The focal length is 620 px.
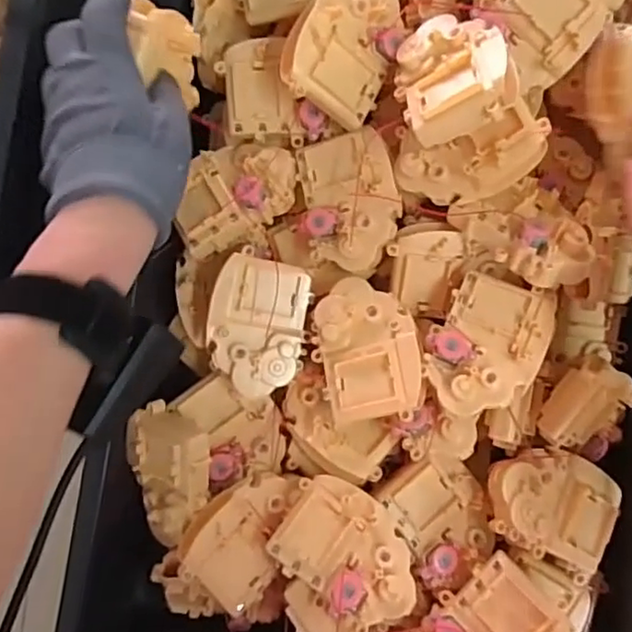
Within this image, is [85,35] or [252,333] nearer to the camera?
[85,35]

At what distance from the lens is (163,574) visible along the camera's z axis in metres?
0.459

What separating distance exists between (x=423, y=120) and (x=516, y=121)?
6.4 cm

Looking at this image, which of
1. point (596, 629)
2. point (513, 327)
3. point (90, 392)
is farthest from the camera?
point (596, 629)

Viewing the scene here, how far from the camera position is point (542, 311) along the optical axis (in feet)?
1.305

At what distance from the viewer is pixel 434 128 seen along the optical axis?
368mm

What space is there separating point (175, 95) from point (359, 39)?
13.6 centimetres

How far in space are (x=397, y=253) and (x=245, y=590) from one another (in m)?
0.253

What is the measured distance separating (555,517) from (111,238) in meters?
0.335

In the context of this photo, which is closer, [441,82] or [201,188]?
[441,82]

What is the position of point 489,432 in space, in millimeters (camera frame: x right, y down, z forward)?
(120, 80, 417)

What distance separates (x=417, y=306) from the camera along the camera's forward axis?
44.3 cm

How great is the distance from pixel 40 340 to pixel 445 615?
30.6 centimetres

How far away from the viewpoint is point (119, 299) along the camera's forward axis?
0.304 metres

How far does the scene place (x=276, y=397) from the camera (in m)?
0.462

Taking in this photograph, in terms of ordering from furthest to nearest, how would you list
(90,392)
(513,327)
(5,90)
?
(513,327) → (5,90) → (90,392)

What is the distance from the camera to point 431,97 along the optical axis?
0.377 meters

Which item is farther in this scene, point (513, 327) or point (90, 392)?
point (513, 327)

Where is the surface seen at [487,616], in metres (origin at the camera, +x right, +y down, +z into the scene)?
(0.112, 0.195, 0.396)

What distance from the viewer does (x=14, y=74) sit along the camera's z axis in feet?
1.166

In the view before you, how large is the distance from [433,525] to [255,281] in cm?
21.1

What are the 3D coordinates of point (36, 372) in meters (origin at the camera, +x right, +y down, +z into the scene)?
(-0.118, 0.024, 0.270)

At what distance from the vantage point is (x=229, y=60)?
436 mm
